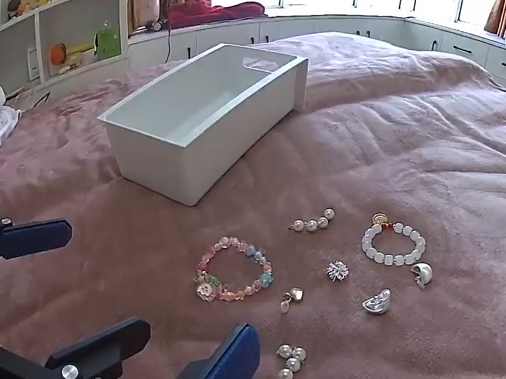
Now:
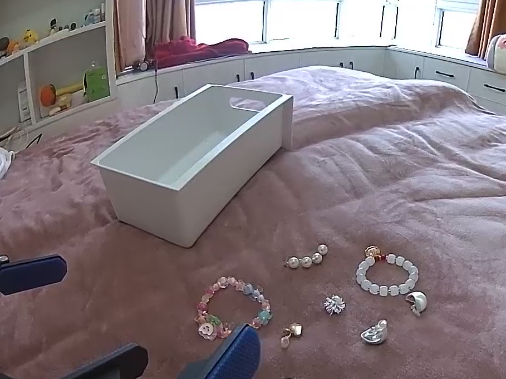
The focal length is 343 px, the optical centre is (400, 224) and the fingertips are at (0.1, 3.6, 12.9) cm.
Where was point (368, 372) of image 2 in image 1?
[368, 342]
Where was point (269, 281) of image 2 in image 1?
[272, 244]
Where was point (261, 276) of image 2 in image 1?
[264, 239]
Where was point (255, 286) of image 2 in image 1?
[257, 248]
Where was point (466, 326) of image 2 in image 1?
[470, 303]
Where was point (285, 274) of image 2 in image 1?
[289, 237]
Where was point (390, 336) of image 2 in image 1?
[392, 307]
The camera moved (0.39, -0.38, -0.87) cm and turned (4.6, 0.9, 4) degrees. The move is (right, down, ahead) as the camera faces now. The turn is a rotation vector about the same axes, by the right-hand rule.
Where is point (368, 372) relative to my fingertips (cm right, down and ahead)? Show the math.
Same point in image 1: (368, 342)
Lens distortion: too large to triangulate
Depth ≈ 27.9 cm
Right of the camera ≈ -2.7 cm
Down from the camera ≈ 12.9 cm
From the fingertips = (right, down, depth) - fingertips = (-2.7, 12.9, 27.9) - (0.1, 3.6, 12.9) = (-2.8, 9.3, 15.0) cm
Between the fingers? no
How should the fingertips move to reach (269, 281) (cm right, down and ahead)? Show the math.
Same point in image 1: (272, 244)
Lens distortion: small
Without the rotation = (272, 244) rotated by (-4.6, -0.9, -4) degrees = (267, 281)
Parallax in x = 267 - 269 = -2 px, too small to triangulate
Depth ≈ 34.1 cm
Right of the camera ≈ -13.8 cm
Down from the camera ≈ 6.1 cm
From the fingertips = (right, down, depth) - fingertips = (-13.8, 6.1, 34.1) - (0.1, 3.6, 12.9) = (-13.9, 2.5, 21.2) cm
Between the fingers? no
